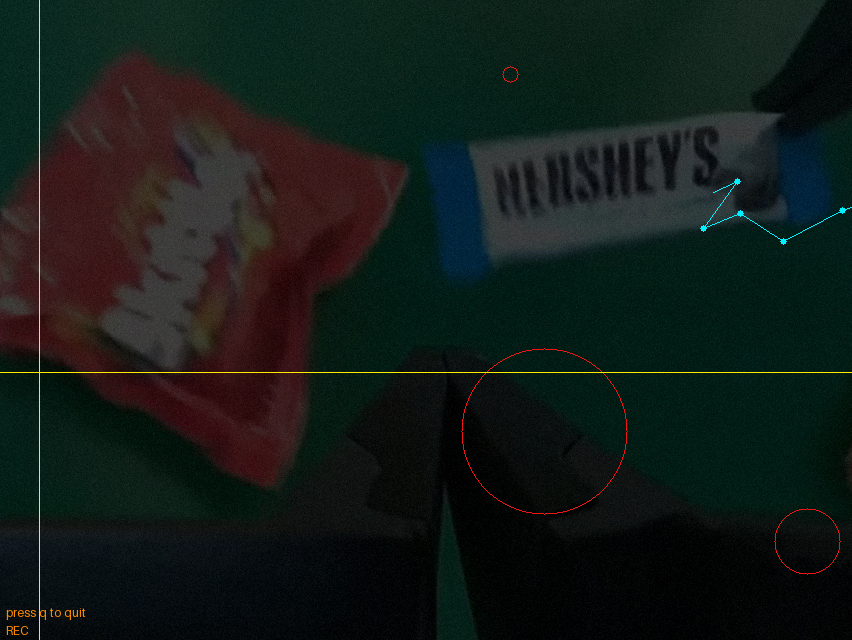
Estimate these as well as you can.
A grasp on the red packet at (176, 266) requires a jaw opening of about 6.5cm.
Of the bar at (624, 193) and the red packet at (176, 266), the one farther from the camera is the bar.
